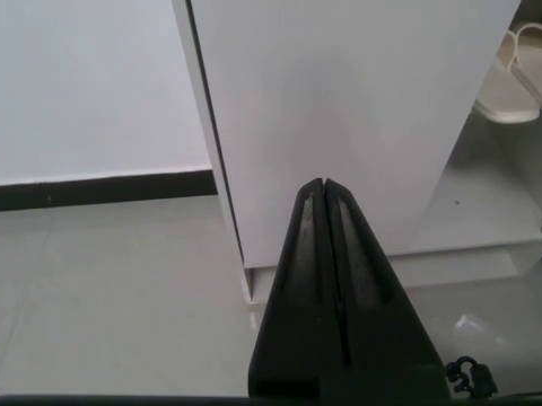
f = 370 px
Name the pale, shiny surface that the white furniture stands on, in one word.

Floor

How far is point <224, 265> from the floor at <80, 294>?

Roughly 0.23 m.

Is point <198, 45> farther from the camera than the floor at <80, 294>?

no

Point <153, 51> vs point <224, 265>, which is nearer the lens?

Point <153, 51> sits closer.

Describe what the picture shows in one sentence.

A black gripper points toward a white cabinet with a partly open door, standing on a pale, shiny floor beside a white wall.

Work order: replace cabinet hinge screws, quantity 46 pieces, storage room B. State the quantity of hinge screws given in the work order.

46 pieces

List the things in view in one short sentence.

There is a white cabinet with a door, a white wall with a dark baseboard, a pale floor, a black gripper and a pale item with a loop inside the cabinet.

